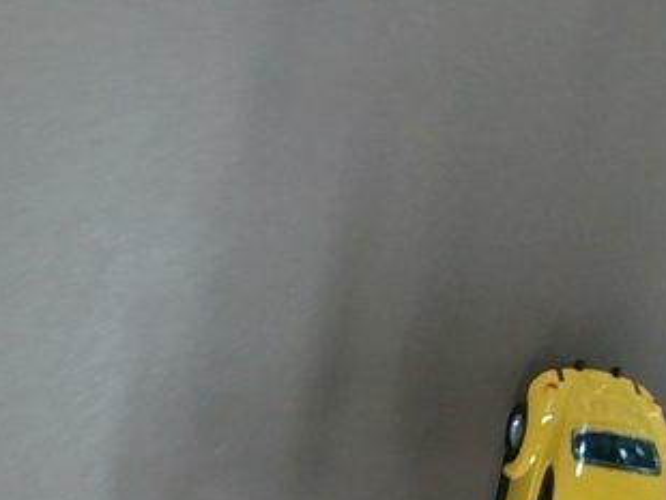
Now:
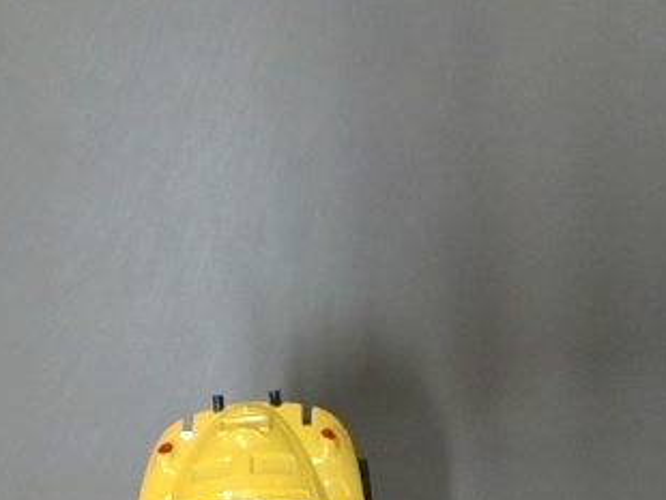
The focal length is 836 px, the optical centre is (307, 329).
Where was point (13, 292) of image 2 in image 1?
[163, 464]
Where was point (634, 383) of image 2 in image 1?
out of view
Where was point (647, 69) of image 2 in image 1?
out of view
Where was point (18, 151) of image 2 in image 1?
[204, 331]
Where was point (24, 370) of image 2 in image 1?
out of view
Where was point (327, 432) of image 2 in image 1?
moved
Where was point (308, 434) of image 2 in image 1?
moved
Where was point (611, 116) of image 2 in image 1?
out of view
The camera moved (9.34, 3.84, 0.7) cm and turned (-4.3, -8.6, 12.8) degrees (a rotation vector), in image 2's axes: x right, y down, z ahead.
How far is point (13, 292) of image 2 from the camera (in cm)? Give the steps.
Same point in image 1: (163, 464)
Lens distortion: small
Corrected for the turn = (163, 464) rotated by (4.3, 8.6, -12.8) degrees = (315, 413)
Disparity in x = 315 − 13 = 302 px
Pixels from centre = 315 − 307 = 8 px
Depth = (focal length × move right − pixels from centre × move ahead) ÷ disparity = (836 × 9.34 − 8 × 0.7) ÷ 302 = (7808.24 − 5.6) ÷ 302 = 7802.64 ÷ 302 = 25.8 cm
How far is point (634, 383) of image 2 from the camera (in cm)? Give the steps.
Same point in image 1: out of view, so can't triangulate
Depth by eye ≈ 24.5 cm
